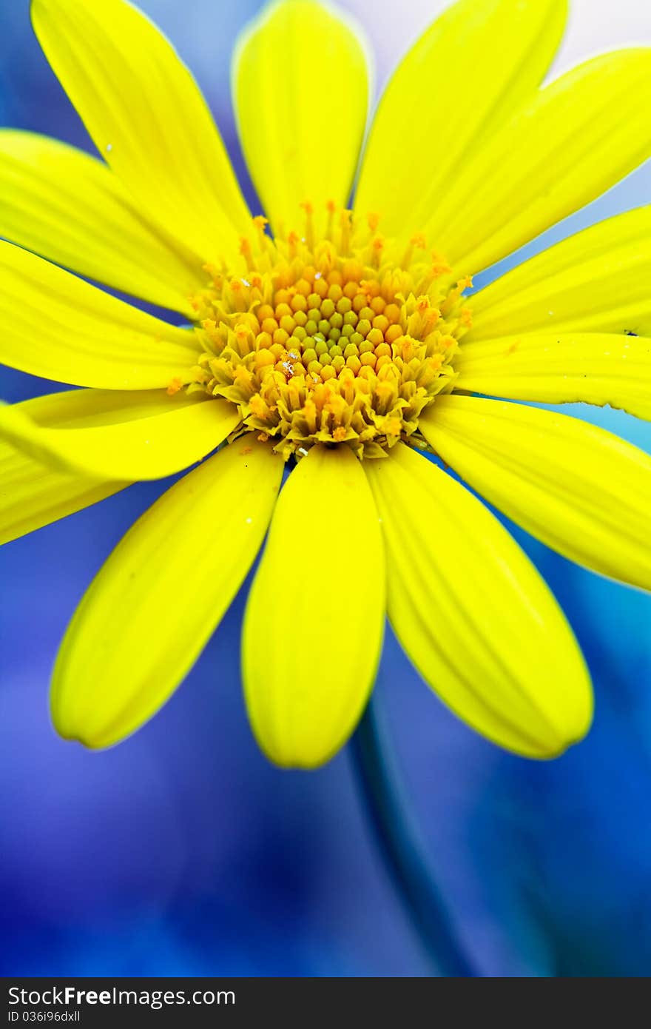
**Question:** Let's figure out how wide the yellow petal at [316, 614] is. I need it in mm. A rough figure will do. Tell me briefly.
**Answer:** 8 millimetres wide.

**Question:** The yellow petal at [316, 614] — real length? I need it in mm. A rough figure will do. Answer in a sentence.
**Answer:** It's 18 millimetres long.

